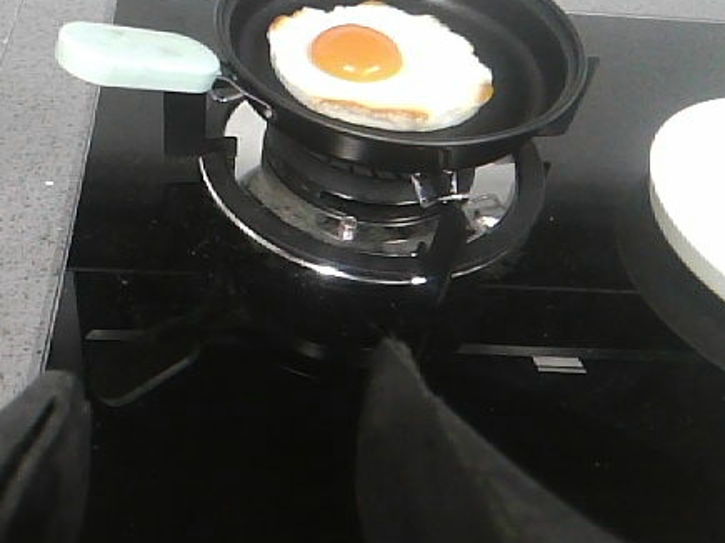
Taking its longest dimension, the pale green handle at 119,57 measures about 0.063 m.
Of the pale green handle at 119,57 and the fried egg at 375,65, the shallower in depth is the pale green handle.
